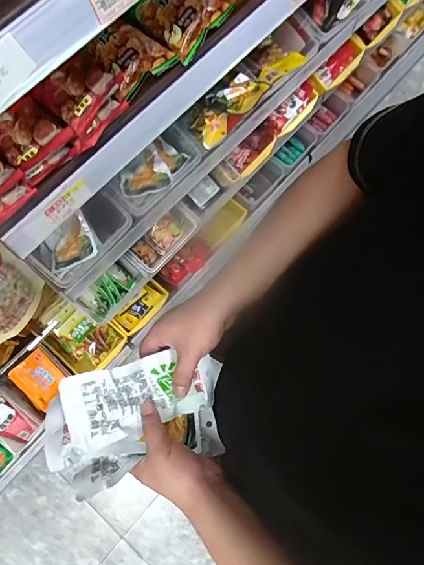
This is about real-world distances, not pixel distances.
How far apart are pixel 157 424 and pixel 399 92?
5.951 ft

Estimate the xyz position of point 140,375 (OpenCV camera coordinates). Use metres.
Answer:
(-0.084, 0.109, 0.465)

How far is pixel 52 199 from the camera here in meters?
0.50

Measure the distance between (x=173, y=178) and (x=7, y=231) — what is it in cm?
29.0

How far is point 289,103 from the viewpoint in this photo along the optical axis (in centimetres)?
105.1

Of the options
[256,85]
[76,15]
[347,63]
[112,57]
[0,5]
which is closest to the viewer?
[0,5]

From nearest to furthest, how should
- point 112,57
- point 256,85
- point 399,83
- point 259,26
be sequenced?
point 112,57, point 259,26, point 256,85, point 399,83

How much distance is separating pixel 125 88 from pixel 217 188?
0.55 metres

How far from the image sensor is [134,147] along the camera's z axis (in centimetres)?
64.2

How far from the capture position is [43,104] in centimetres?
48.3

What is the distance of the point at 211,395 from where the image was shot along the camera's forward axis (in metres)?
0.49

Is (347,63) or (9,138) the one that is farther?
(347,63)

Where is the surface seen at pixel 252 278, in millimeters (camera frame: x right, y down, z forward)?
(46, -4, 451)

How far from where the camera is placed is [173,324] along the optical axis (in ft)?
1.55

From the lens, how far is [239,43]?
2.056 feet

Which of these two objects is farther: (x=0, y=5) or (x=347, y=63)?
(x=347, y=63)

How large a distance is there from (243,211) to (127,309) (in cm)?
46.8

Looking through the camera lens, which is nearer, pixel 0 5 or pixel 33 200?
pixel 0 5

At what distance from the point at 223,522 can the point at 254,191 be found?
112.4 centimetres

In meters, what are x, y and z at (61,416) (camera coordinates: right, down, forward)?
(-0.169, 0.151, 0.443)

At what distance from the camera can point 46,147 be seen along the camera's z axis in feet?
1.50

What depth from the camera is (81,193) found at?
0.52 meters

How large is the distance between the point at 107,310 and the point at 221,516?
1.984 ft
